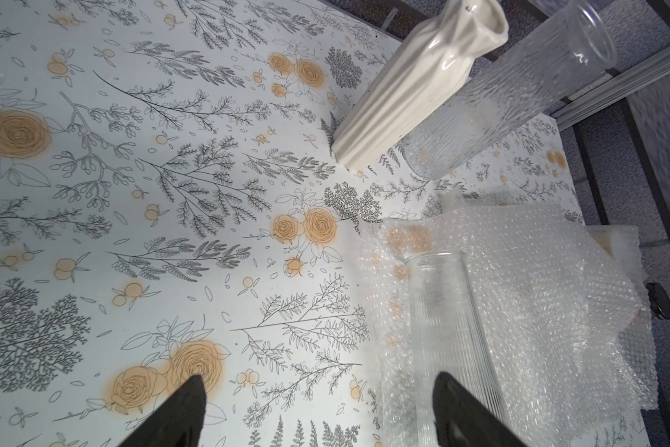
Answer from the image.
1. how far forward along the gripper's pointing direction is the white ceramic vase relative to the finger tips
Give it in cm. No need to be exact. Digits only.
17
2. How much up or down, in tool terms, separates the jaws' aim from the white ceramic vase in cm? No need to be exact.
up 10
